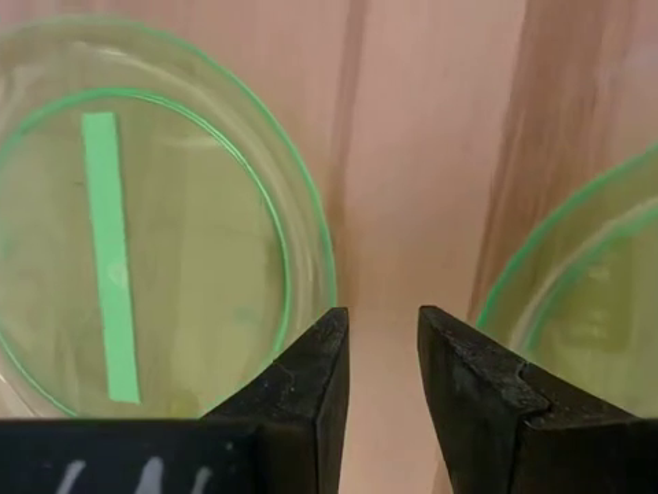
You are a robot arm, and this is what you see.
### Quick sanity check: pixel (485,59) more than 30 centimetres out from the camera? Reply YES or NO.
NO

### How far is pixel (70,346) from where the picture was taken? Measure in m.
Roughly 0.169 metres.

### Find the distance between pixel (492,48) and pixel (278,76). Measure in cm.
About 6.3 centimetres, straight-line.

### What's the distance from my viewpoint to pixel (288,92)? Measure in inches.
Roughly 5.4 inches from the viewpoint.

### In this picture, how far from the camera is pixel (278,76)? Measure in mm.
It's roughly 138 millimetres from the lens.

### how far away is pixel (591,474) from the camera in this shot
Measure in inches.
About 1.7 inches from the camera.

